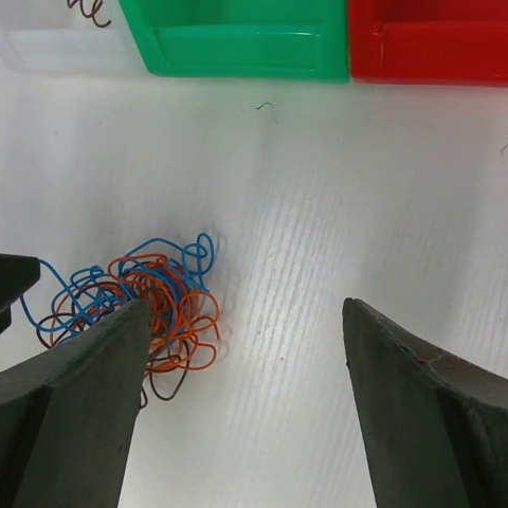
The off-center distance of the white bin seen at 47,39 from the gripper centerline is 0.13 metres to the left.
Counting only the direction the gripper points, the white bin seen at 47,39 is ahead of the jaw tips by 0.21 metres.
The green bin seen at 202,37 lies ahead of the gripper tips, along the gripper axis, by 0.16 metres.
To line up with the green bin seen at 202,37, the gripper must shift left.
